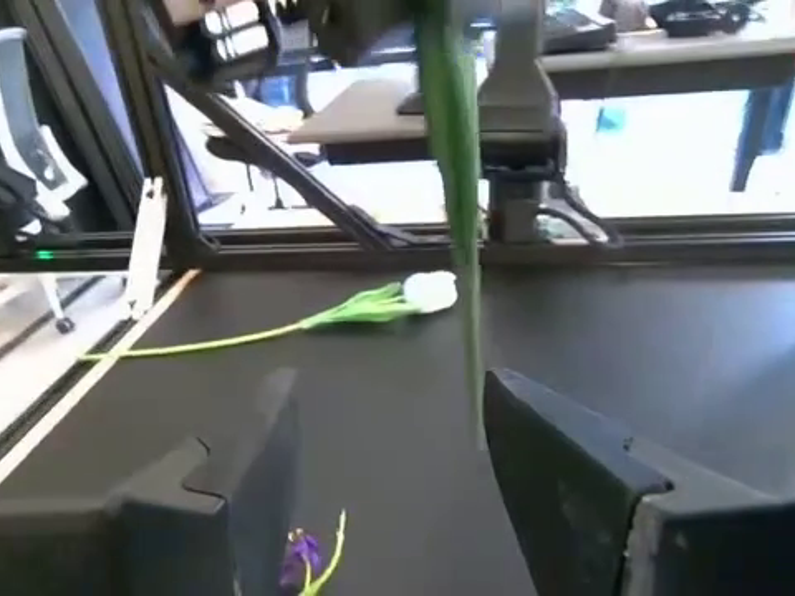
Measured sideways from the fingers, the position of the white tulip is 2.2 inches to the right.
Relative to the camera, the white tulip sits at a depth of 18.5 inches.
